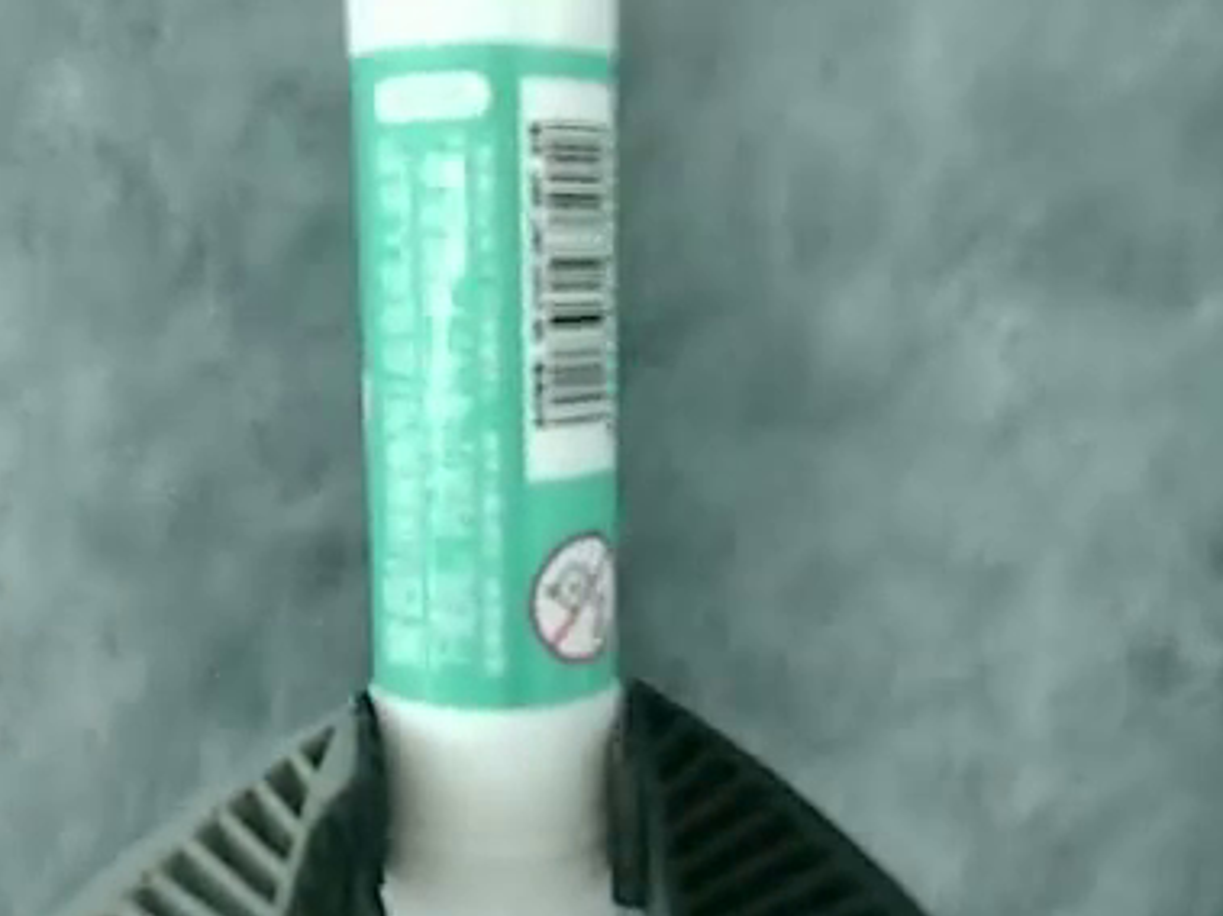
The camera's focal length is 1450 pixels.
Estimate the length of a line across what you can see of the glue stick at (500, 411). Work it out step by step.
Real span ≈ 1.8 cm
Edge pixels: (366, 411), (614, 411)
Span in the image = 614 - 366 = 248 px
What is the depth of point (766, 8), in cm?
11.2
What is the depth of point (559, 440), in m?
0.105
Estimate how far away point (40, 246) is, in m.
0.110
